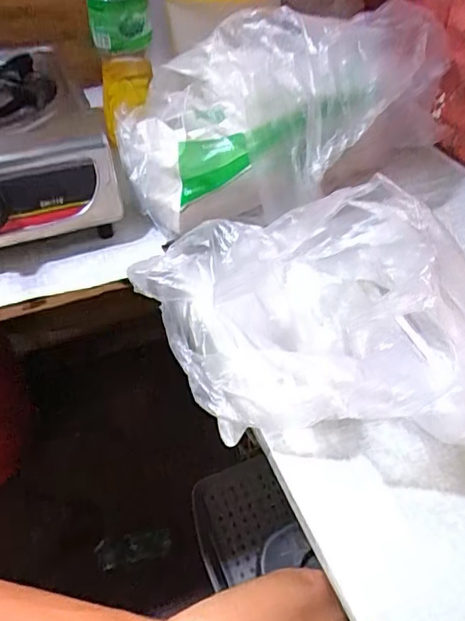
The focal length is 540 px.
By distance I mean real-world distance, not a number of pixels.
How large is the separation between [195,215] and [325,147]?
161mm

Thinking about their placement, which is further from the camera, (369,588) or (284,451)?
(284,451)

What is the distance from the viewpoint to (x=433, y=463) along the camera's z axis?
1.426ft

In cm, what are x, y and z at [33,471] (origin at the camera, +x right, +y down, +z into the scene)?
(-40.8, 33.2, 111.5)

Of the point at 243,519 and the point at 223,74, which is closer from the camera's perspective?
the point at 223,74

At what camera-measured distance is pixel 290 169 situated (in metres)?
0.596

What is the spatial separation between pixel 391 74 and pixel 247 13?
0.166 metres

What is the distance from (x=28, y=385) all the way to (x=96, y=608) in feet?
2.380

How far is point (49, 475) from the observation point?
1124 mm

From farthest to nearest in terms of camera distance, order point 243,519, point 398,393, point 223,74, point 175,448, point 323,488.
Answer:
point 175,448, point 243,519, point 223,74, point 323,488, point 398,393

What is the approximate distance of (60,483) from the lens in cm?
113.2

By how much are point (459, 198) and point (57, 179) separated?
48.2cm

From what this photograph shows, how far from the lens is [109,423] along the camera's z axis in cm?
113.2

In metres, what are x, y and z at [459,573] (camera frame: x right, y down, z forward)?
(0.159, 0.184, 0.377)

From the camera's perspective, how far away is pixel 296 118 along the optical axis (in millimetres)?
569

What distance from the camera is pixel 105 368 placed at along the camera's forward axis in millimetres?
1086

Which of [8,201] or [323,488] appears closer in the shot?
[323,488]

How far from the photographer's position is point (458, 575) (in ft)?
1.236

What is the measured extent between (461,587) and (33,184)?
1.774ft

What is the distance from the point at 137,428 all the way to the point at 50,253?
62.2 centimetres

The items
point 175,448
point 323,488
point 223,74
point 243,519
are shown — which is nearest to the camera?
point 323,488

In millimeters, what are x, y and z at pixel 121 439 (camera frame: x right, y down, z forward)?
(-237, 273, 1149)

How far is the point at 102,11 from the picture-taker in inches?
24.69
